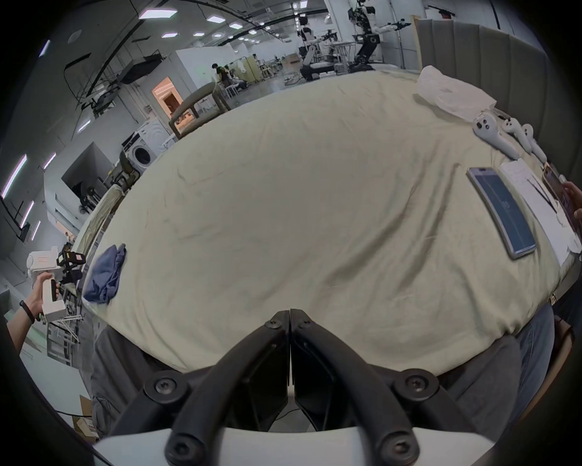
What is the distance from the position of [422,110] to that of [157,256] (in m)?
0.69

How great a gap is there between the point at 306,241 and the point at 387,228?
3.74 inches

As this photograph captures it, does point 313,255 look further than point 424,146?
No

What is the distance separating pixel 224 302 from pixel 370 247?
18.0 centimetres

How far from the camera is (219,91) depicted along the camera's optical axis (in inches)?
51.73

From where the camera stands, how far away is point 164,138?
7.536 feet

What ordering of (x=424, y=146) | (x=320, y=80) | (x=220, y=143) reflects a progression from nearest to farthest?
1. (x=424, y=146)
2. (x=220, y=143)
3. (x=320, y=80)

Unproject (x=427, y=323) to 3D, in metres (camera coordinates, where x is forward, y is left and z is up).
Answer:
(0.116, -0.124, -0.081)

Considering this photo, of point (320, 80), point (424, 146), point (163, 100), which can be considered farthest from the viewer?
point (163, 100)

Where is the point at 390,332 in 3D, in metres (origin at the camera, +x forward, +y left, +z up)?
(0.126, -0.088, -0.088)

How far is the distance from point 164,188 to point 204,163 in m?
0.19

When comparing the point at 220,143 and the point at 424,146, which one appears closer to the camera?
the point at 424,146

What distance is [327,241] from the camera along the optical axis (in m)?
0.20

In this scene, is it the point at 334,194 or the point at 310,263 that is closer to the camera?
the point at 310,263

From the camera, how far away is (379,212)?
0.639ft

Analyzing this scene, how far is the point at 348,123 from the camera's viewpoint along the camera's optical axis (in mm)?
329

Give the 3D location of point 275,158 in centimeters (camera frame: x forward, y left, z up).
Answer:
(33.0, 3.2, 14.6)

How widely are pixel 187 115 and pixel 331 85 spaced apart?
7.66m

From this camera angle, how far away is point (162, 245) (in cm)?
31.0

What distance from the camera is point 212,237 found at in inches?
10.44

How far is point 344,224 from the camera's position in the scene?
0.20 metres

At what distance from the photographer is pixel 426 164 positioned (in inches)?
8.18

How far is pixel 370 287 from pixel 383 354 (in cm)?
6.5
